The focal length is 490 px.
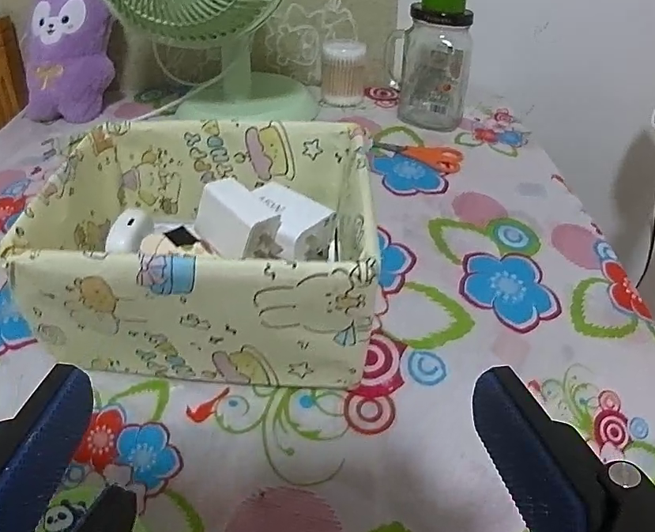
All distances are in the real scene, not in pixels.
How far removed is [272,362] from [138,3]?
0.359m

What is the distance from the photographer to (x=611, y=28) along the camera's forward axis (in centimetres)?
58.8

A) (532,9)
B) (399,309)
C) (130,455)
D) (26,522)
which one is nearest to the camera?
(26,522)

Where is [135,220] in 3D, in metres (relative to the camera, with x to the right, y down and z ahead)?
(-0.128, -0.029, 0.308)

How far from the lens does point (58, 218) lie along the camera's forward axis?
0.864 ft

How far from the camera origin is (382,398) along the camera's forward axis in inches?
10.81

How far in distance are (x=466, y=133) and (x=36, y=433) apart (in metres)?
0.547

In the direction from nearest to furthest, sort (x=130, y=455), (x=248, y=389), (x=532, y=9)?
1. (x=130, y=455)
2. (x=248, y=389)
3. (x=532, y=9)

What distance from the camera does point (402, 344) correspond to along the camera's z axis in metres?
0.304

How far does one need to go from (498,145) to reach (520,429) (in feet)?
1.614

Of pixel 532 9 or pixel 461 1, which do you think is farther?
pixel 532 9

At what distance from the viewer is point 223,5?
38.5 cm

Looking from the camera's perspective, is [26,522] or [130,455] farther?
[130,455]

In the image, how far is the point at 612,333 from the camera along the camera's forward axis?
0.314 m

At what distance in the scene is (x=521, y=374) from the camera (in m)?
0.288

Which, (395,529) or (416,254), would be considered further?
(416,254)

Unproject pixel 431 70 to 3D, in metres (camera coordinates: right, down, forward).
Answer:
(0.117, -0.212, 0.496)

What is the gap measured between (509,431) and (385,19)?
2.022 ft

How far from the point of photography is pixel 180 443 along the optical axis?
243mm

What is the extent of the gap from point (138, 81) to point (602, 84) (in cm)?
71.6

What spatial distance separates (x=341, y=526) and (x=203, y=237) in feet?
0.630

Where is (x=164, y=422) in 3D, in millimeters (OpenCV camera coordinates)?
(-89, 89, 252)

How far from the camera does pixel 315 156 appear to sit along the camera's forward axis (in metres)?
0.335
